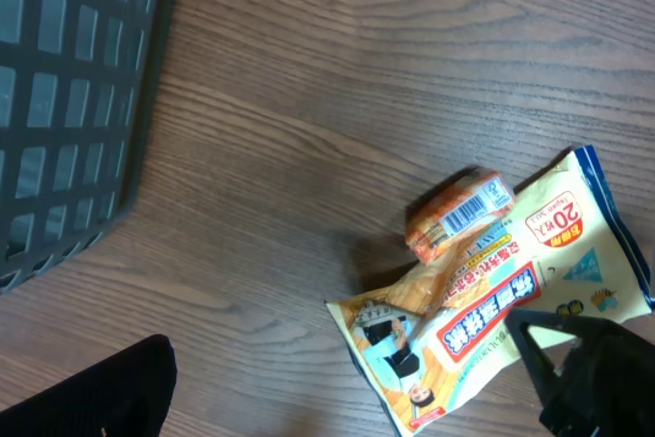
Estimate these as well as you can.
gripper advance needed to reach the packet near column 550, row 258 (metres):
0.17
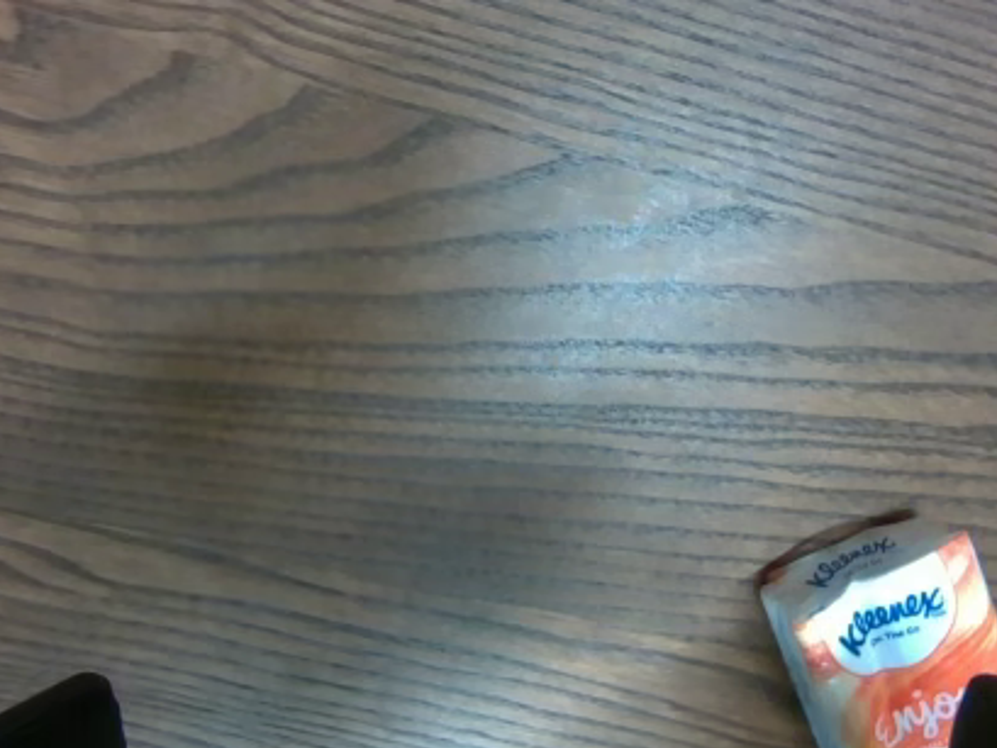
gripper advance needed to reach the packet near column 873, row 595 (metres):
0.09
